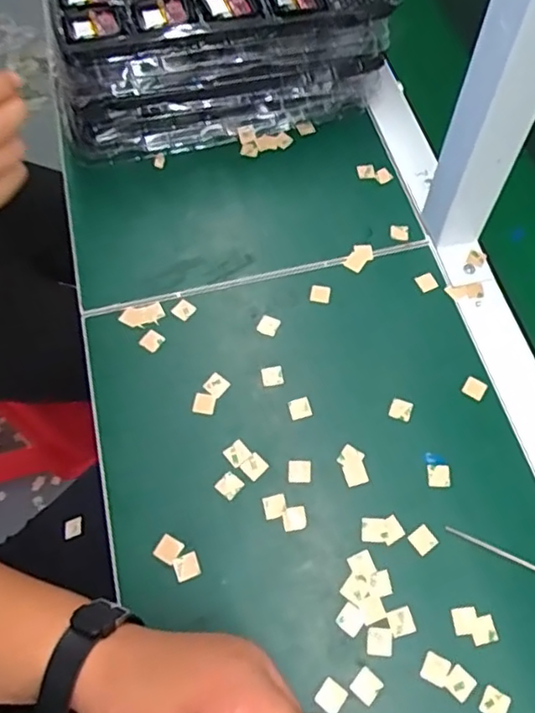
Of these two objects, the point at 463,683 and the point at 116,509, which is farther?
the point at 116,509

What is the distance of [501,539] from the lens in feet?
1.343

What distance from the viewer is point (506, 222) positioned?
1.690 feet

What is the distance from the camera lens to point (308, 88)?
55.2 centimetres

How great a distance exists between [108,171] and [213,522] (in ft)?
1.122

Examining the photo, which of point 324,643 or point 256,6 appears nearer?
point 324,643

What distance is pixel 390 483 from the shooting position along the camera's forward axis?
17.05 inches

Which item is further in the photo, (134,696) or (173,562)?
(173,562)

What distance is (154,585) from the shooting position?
1.343 feet

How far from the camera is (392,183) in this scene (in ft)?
1.833

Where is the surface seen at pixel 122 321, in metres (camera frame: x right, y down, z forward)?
(-0.115, -0.029, 0.499)

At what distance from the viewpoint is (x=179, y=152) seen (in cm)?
57.8

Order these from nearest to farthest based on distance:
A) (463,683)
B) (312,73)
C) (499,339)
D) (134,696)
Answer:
(134,696) → (463,683) → (499,339) → (312,73)

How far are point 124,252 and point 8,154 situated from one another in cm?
11.4

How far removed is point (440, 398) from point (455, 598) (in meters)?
0.143

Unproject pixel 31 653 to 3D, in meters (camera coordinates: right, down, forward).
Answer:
(-0.132, 0.168, 0.362)

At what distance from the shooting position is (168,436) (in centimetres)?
45.4

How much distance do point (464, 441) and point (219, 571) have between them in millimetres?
197

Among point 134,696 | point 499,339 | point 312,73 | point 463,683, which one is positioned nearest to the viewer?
point 134,696

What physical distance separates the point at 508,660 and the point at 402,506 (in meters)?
0.113

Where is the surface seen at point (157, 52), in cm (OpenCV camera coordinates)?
(-8.9, -24.8, 49.7)

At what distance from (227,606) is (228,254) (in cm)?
27.6

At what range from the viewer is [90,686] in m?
0.329
